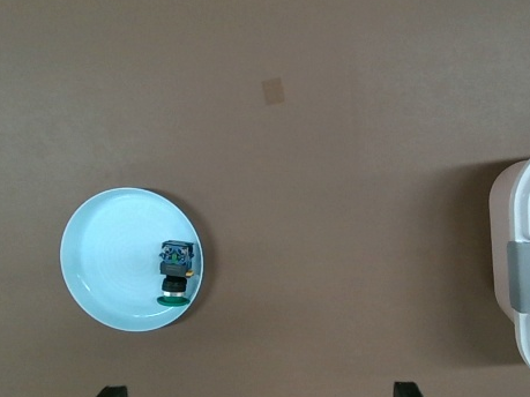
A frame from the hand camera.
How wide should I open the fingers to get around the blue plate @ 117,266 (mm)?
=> 183 mm or so.
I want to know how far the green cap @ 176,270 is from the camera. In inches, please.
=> 21.3 in from the camera.
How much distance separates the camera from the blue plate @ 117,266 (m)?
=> Maybe 0.581 m.
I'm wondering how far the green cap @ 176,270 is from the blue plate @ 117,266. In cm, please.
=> They're about 9.5 cm apart.
